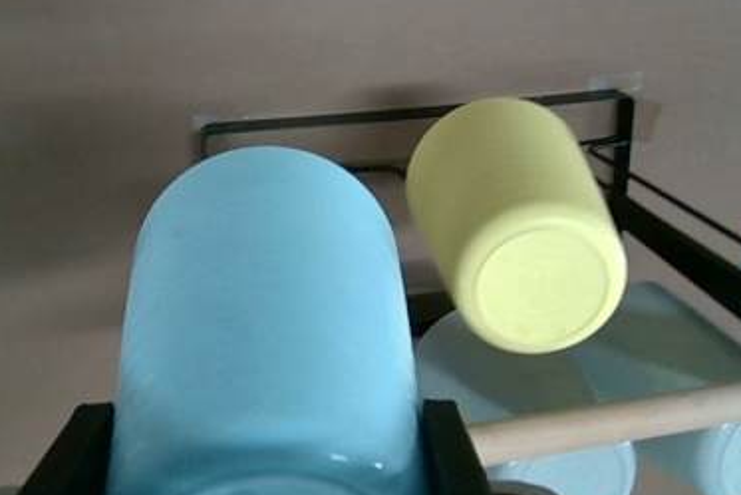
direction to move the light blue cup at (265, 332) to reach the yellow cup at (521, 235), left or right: right
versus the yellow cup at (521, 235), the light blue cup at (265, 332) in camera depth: closer
